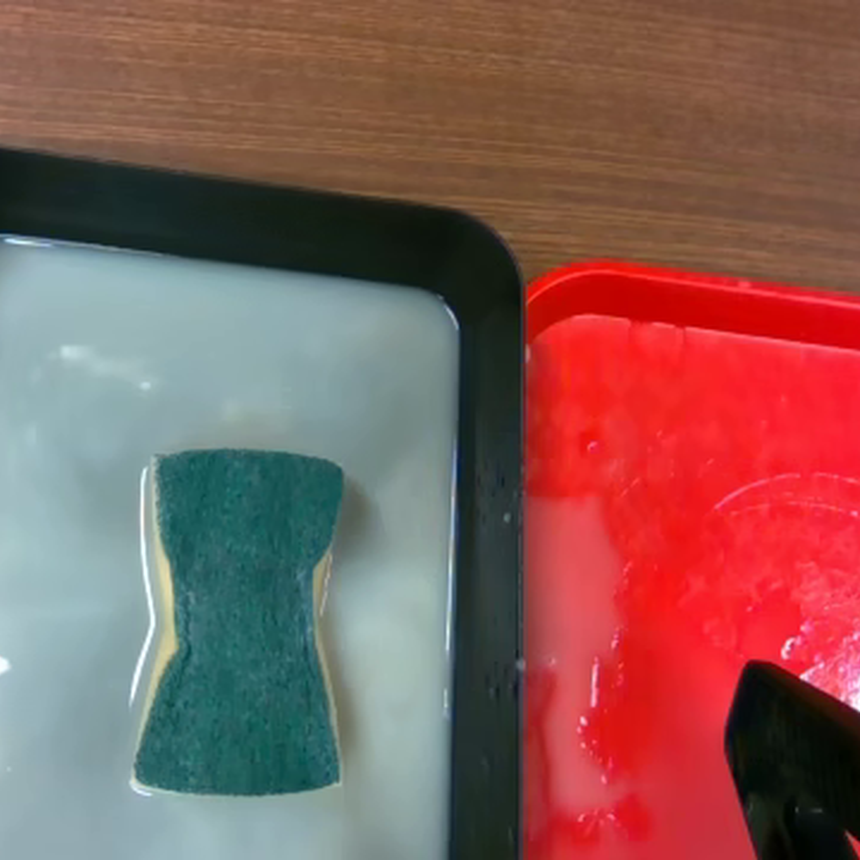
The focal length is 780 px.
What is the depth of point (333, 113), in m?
0.289
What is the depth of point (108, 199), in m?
0.238
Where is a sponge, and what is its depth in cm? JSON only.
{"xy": [237, 729], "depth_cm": 19.7}
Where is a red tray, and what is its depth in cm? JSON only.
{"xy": [815, 457], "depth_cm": 27.6}
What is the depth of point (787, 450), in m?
0.275
